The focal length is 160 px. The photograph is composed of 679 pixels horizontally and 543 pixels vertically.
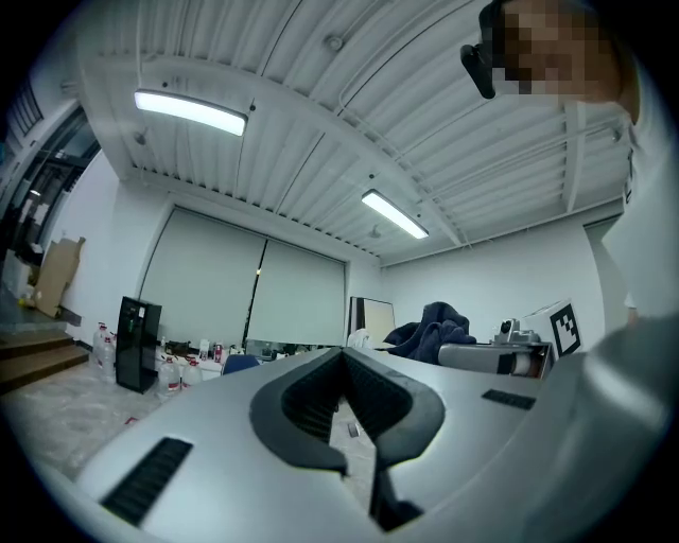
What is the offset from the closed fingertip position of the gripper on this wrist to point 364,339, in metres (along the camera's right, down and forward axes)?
(0.365, 1.072, 2.391)

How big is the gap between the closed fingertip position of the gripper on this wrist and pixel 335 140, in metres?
1.868

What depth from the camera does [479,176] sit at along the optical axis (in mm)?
1371

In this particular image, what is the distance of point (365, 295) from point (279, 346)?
213.2cm

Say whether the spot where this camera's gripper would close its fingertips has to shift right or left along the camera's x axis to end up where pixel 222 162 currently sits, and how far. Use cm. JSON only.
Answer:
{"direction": "left", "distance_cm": 158.8}

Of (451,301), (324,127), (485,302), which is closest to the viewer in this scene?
(324,127)

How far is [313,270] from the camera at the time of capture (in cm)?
325.1

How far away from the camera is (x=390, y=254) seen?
3.853 meters

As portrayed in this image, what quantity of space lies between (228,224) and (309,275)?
1.785 metres

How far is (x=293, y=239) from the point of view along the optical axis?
2.919 meters

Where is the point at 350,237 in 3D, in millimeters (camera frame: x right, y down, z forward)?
(186, -729, 3296)

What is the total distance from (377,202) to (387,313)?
8.597 feet

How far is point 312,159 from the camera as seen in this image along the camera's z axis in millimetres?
1606

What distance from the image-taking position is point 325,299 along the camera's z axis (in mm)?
3250

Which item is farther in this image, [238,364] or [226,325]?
[226,325]

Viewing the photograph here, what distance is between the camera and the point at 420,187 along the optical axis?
1727 mm

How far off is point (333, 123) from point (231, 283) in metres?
2.602

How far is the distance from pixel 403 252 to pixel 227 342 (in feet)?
12.855

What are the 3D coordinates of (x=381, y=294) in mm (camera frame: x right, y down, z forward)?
(1011, 577, 3988)

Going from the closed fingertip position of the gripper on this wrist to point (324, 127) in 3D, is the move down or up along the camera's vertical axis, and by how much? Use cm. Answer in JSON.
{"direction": "up", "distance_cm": 125.3}

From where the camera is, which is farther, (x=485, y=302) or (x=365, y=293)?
(x=365, y=293)

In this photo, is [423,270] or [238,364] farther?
[423,270]

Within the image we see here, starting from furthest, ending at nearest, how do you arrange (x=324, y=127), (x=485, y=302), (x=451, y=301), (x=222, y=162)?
1. (x=451, y=301)
2. (x=485, y=302)
3. (x=222, y=162)
4. (x=324, y=127)

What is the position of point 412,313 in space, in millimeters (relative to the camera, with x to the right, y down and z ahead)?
(1519, 902, 3235)

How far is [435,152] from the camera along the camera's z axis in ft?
4.211

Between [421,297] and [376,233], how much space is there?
182.4cm

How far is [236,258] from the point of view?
244.5cm
